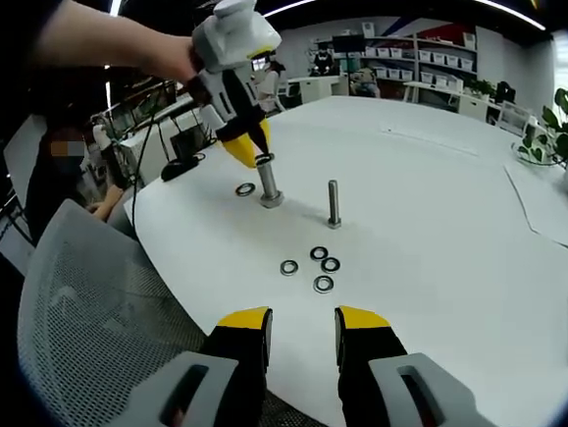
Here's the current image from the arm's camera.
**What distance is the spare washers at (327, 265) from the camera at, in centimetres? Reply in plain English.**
Roughly 21 cm from the viewpoint.

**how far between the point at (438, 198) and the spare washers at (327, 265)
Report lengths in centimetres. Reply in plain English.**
Roughly 21 cm in a straight line.

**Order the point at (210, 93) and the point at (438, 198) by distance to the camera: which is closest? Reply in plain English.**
That's the point at (210, 93).

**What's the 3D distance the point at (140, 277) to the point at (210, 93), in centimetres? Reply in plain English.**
About 25 cm apart.

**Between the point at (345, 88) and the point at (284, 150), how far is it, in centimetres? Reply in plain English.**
Best guess: 392 cm.

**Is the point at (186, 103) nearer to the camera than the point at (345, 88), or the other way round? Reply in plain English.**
The point at (186, 103).

